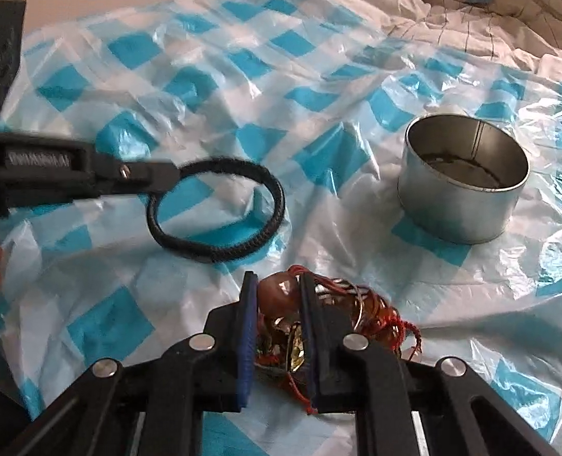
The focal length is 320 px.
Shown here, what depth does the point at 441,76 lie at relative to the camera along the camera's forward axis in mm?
384

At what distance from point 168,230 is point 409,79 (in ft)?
1.141

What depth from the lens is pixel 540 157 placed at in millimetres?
235

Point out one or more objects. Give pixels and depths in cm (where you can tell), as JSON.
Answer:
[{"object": "bracelet", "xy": [277, 211]}, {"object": "round metal tin", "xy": [452, 216], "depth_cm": 18.5}, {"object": "brown bead strand", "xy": [277, 291]}, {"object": "crinkled blue-and-white checked plastic sheet", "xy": [185, 77], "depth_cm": 32.5}]

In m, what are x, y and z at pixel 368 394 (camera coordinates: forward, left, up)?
(0.062, -0.020, -0.038)

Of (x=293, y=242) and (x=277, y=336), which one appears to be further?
(x=293, y=242)

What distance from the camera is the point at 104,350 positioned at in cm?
16.4

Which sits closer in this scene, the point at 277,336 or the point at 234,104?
the point at 277,336

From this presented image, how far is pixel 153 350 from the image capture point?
15.9 centimetres

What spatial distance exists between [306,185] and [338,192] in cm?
2.6

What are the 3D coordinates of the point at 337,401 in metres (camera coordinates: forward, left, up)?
(0.068, -0.014, -0.043)

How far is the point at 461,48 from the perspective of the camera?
444mm

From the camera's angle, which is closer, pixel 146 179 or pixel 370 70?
pixel 146 179

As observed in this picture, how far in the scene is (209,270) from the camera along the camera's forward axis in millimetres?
199

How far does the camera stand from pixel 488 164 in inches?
8.66

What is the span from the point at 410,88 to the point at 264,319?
0.345 meters

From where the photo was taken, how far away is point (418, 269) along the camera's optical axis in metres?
0.188

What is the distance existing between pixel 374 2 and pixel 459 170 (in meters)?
0.540
